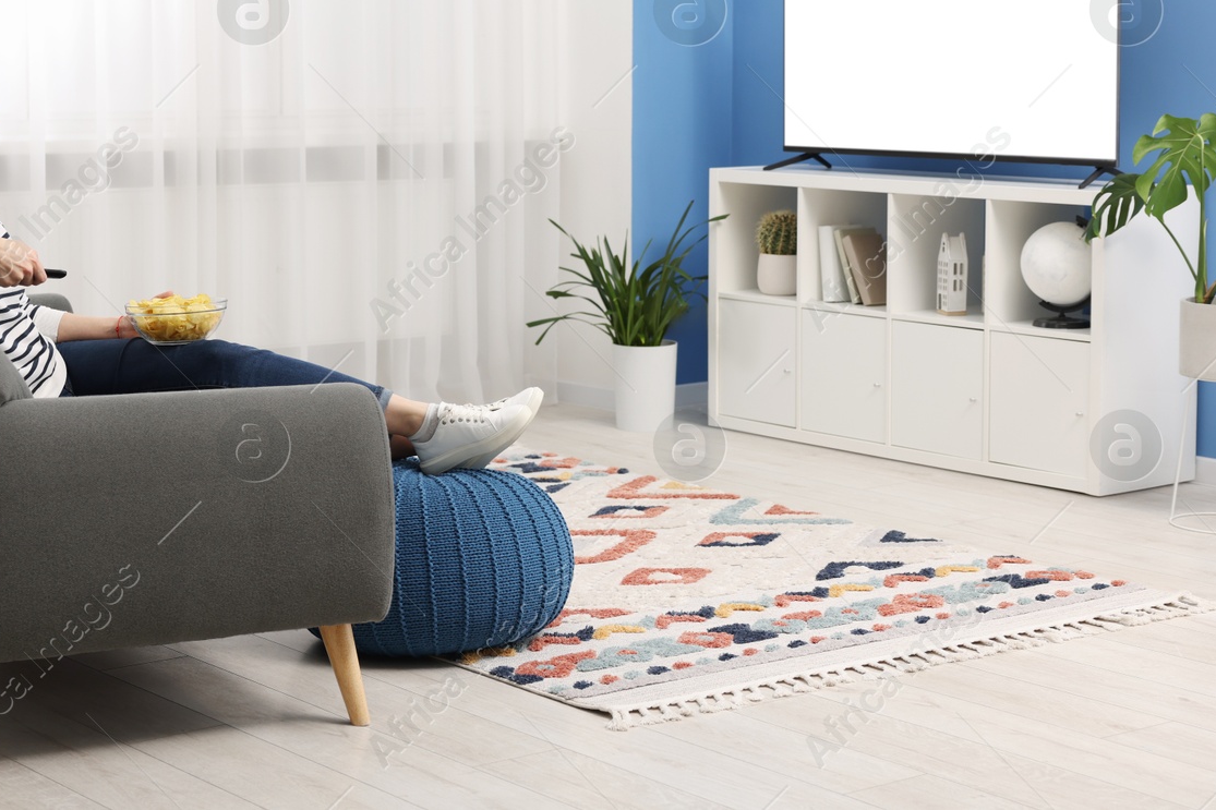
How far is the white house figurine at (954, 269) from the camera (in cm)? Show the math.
Edges: (952, 234), (952, 315)
Real span ≈ 21.9 cm
Apparent span = 315 - 234 = 81 px
Focal length ≈ 1790 px
Depth = focal length · real span / apparent span = 1790 · 21.9 / 81 = 484.0 cm
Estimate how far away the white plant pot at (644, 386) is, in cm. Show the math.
Edges: (644, 346), (644, 432)
Real span ≈ 25.7 cm
Apparent span = 432 - 346 = 86 px
Depth = focal length · real span / apparent span = 1790 · 25.7 / 86 = 534.9 cm
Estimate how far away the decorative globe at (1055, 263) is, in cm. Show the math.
Edges: (1059, 221), (1059, 306)
Real span ≈ 21.4 cm
Apparent span = 306 - 221 = 85 px
Depth = focal length · real span / apparent span = 1790 · 21.4 / 85 = 450.7 cm
